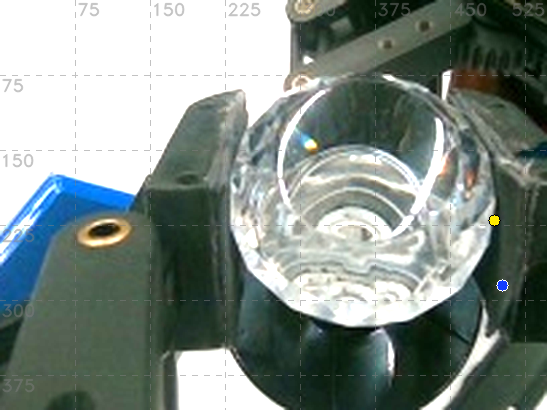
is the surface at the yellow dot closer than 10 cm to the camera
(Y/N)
Y
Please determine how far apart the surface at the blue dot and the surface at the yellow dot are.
about 0.9 cm
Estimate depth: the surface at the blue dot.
about 8.3 cm
